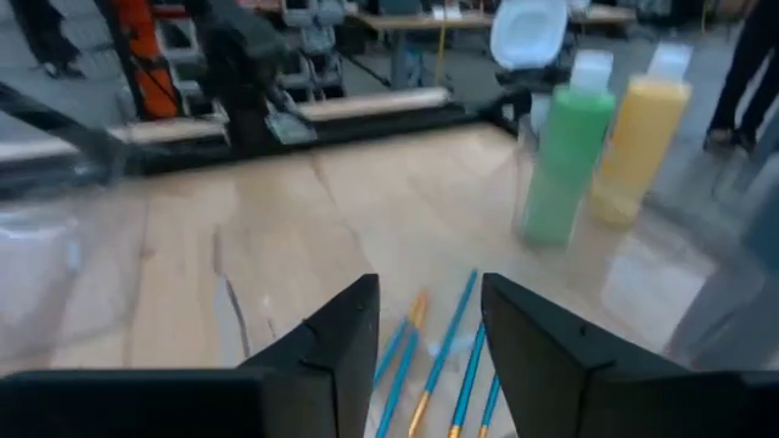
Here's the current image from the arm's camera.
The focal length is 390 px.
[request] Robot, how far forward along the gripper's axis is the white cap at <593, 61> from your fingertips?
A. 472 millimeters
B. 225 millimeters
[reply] B.
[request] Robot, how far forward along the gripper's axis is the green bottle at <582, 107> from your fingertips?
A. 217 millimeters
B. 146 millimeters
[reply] A.
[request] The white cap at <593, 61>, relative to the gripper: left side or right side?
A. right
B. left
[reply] A.
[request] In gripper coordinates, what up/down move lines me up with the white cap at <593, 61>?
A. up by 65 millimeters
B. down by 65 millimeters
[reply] A.
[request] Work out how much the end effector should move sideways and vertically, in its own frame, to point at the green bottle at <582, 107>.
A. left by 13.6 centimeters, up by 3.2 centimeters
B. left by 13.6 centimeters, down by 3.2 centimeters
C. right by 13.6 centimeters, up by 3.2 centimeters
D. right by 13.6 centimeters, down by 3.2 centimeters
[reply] C.
